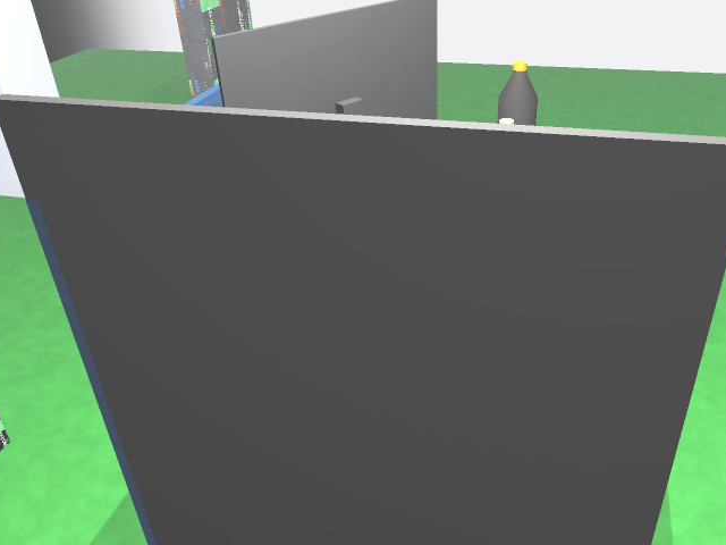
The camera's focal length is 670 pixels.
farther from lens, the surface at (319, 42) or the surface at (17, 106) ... the surface at (319, 42)
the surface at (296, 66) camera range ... 1.3 m
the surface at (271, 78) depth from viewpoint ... 1.2 m
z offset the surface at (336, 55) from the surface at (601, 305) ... 0.6 m
